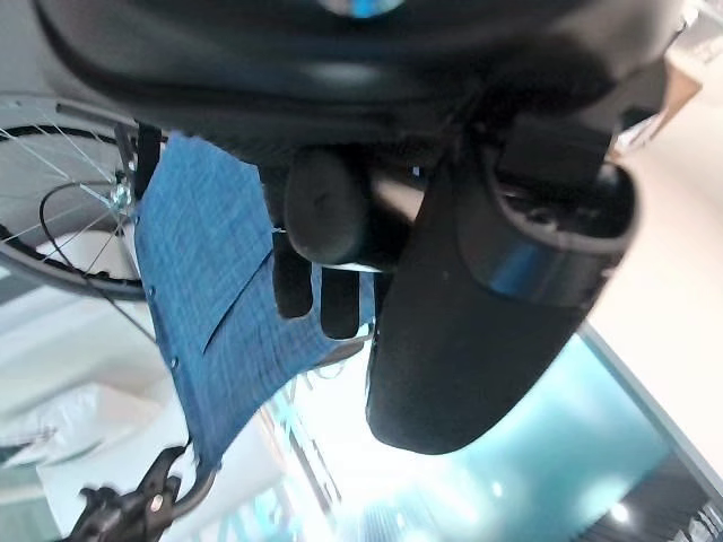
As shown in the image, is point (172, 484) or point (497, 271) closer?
point (497, 271)

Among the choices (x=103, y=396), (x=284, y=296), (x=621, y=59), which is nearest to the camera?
(x=621, y=59)

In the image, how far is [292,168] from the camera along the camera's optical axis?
0.064 metres

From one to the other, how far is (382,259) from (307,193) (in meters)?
0.019

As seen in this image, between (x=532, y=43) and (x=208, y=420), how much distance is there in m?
0.457

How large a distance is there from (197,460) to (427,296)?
1.505ft

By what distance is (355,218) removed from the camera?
6.0 centimetres

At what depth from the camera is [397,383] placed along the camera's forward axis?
0.065 metres

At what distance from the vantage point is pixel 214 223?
0.406 meters

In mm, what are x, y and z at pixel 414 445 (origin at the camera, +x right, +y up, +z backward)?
(8, -36, -75)

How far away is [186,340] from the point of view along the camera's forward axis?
452 millimetres

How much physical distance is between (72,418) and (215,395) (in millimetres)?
779

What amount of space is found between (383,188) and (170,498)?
459mm

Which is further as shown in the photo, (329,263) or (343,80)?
(329,263)

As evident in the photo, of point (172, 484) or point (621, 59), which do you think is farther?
point (172, 484)

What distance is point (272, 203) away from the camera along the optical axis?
100mm

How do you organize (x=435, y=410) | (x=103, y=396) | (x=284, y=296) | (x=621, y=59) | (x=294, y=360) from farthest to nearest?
(x=103, y=396) > (x=294, y=360) > (x=284, y=296) > (x=435, y=410) > (x=621, y=59)

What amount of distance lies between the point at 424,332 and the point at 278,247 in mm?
97

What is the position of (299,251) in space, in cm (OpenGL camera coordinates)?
(-1.5, 0.6, -6.7)

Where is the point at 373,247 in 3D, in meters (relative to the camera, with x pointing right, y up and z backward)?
(-0.001, 0.007, -0.064)

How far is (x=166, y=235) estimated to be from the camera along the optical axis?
49.7 centimetres

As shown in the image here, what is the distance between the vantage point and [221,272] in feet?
1.274

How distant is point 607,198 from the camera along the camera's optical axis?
0.152 feet
